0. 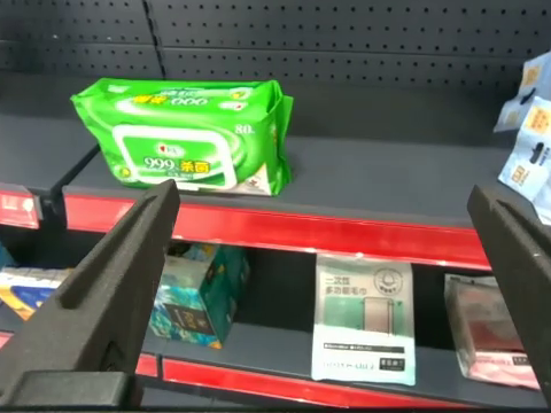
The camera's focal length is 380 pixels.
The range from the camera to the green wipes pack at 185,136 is 352 millimetres.
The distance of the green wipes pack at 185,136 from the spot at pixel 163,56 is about 349 millimetres.
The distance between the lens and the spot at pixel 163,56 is 631 millimetres.
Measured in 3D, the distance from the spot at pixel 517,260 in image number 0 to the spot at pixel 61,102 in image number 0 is 669 millimetres.
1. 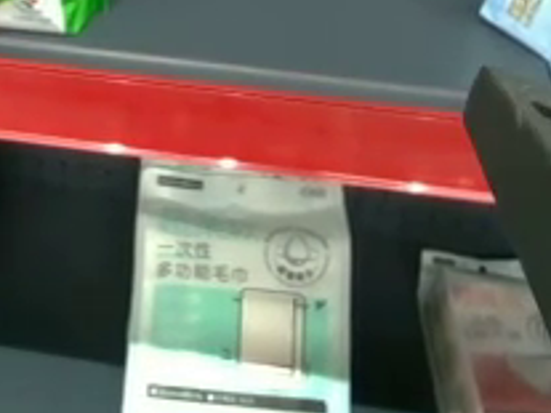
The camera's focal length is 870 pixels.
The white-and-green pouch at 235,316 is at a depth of 714 millimetres.
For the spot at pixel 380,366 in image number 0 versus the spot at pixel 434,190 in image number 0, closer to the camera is the spot at pixel 434,190 in image number 0.
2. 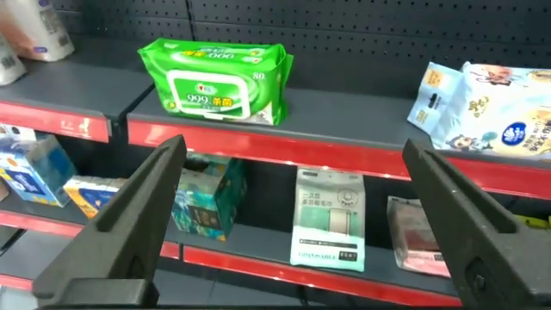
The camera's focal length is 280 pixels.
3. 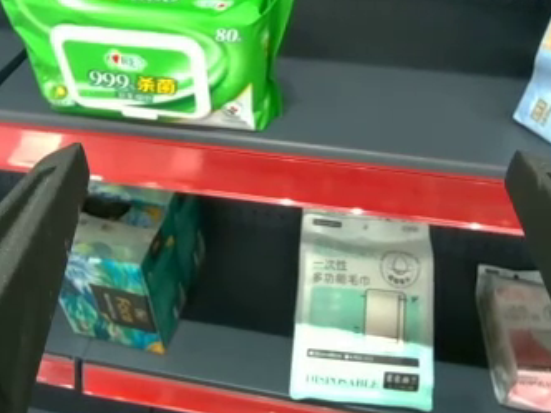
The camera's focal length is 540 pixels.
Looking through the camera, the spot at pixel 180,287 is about 756 millimetres away.
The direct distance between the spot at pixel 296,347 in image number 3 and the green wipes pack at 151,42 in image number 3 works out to 440 millimetres.
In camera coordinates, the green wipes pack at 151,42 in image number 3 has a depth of 369 millimetres.
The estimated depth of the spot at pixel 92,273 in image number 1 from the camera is 807 millimetres.
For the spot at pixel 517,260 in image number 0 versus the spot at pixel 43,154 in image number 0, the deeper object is the spot at pixel 43,154 in image number 0.
